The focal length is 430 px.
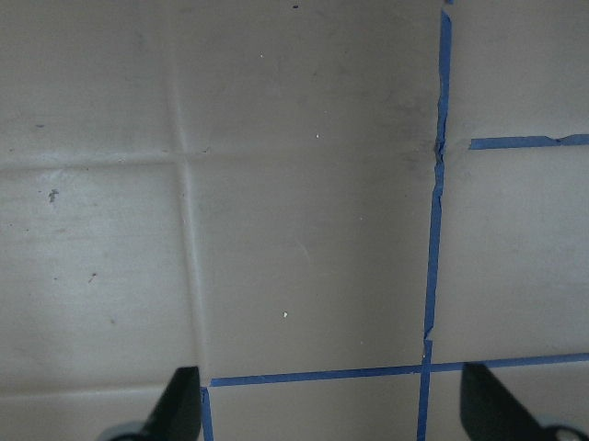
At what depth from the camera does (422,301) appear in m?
0.441

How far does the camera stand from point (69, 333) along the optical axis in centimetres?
42.8

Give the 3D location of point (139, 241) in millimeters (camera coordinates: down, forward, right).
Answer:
(20, 406, -152)

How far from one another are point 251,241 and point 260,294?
0.057m

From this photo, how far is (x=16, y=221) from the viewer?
0.394 metres

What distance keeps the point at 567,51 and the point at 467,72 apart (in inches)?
3.66

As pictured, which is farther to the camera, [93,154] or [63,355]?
[63,355]

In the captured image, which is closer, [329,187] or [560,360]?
[329,187]

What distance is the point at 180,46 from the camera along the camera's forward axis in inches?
14.16

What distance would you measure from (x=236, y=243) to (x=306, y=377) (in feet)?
0.554

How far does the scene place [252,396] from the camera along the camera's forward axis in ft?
1.515

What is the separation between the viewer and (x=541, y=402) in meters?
0.486

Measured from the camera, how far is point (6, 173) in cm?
38.2

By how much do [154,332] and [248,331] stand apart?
0.095m

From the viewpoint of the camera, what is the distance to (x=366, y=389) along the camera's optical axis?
1.536ft

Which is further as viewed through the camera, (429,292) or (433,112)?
(429,292)

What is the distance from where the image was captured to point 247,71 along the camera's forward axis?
0.368m

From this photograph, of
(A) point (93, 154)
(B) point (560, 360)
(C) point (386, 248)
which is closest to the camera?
(A) point (93, 154)

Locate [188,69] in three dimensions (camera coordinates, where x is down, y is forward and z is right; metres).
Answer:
(-0.129, 0.365, -0.094)

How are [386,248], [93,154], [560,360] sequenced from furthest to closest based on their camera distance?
[560,360] → [386,248] → [93,154]

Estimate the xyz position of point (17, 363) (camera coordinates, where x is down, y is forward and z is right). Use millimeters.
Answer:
(147, 433, -288)

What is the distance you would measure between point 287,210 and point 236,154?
0.233 feet

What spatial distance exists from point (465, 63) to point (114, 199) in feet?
1.116
